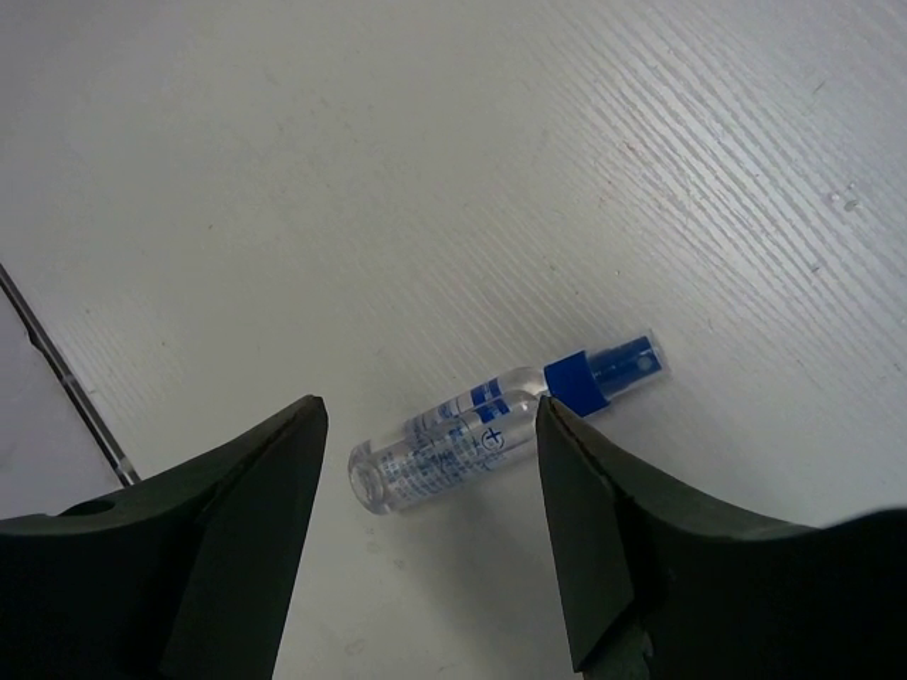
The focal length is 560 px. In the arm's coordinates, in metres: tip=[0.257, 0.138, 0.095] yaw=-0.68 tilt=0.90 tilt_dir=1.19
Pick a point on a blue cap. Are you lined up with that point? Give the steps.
Blue cap: pixel (584, 381)
Where the gripper would land, going straight down: (500, 384)
Error right in the image ≈ 0.032 m
Error up in the image ≈ 0.003 m
Image right, in the arm's axes = (cos(yaw), sin(yaw)) = (cos(-0.68), sin(-0.68)) = (0.778, -0.629)
Image up, in the arm's axes = (-sin(yaw), cos(yaw)) = (0.629, 0.778)
Move = error right × image right + error up × image up = 0.032 × (0.778, -0.629) + 0.003 × (0.629, 0.778) = (0.027, -0.018) m
New position = tip + move = (0.257, 0.138) + (0.027, -0.018) = (0.284, 0.120) m
Length of the move = √(0.027² + (-0.018)²) = 0.032 m
Lined up (within 0.02 m)? 0.032 ≥ 0.02, so no
